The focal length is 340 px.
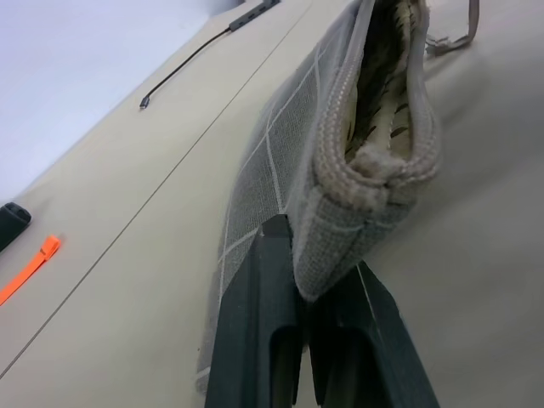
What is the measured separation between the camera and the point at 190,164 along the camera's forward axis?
310 millimetres

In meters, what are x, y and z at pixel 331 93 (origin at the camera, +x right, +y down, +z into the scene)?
(0.013, -0.023, 0.068)

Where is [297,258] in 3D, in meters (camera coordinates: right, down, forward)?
(0.006, 0.010, 0.065)

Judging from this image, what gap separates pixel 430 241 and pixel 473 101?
0.098m

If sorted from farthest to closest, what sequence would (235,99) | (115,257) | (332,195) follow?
(235,99)
(115,257)
(332,195)

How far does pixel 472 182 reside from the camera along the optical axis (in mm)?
145

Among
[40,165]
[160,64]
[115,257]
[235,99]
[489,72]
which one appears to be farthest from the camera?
[160,64]

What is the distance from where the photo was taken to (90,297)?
0.770 ft

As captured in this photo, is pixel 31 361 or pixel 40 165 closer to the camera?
pixel 31 361

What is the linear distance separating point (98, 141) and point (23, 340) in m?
0.401

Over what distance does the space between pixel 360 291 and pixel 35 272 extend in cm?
34.4

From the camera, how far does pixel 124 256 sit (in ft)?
0.829

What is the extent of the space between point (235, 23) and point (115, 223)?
50.4 centimetres

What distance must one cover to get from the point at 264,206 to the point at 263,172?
2.1 centimetres

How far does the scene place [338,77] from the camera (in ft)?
0.234

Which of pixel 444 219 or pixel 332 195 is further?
pixel 444 219

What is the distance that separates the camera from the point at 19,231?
0.404 m

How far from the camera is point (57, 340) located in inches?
8.60

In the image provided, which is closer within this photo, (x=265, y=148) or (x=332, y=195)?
(x=332, y=195)

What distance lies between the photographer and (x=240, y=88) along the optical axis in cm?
38.8

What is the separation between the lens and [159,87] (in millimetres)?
624

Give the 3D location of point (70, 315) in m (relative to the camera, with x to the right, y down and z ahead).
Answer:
(-0.136, 0.077, 0.231)
